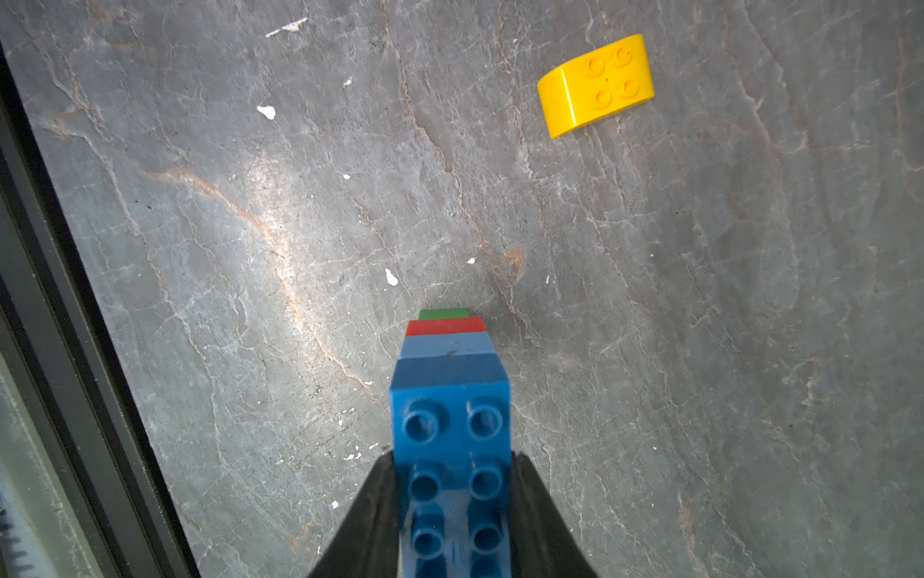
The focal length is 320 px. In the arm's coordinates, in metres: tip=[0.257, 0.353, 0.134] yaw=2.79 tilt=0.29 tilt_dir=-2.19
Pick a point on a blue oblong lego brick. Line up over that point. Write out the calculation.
Blue oblong lego brick: pixel (454, 344)
Where the gripper would land: (454, 473)
Gap right in the picture ≈ 0.001 m
Gap up in the picture ≈ 0.029 m
Picture right, in the arm's axes = (cos(yaw), sin(yaw)) = (cos(2.79), sin(2.79)) = (-0.939, 0.344)
Picture up, in the arm's axes = (-sin(yaw), cos(yaw)) = (-0.344, -0.939)
Move = gap right * picture right + gap up * picture up = 0.001 * (-0.939, 0.344) + 0.029 * (-0.344, -0.939) = (-0.011, -0.027) m
Target = tip + move = (0.257, 0.353) + (-0.011, -0.027) = (0.246, 0.326) m
Distance to move = sqrt((-0.011)^2 + (-0.027)^2) = 0.029 m
Lined up before moving (within 0.02 m)? 0.029 >= 0.02, so no
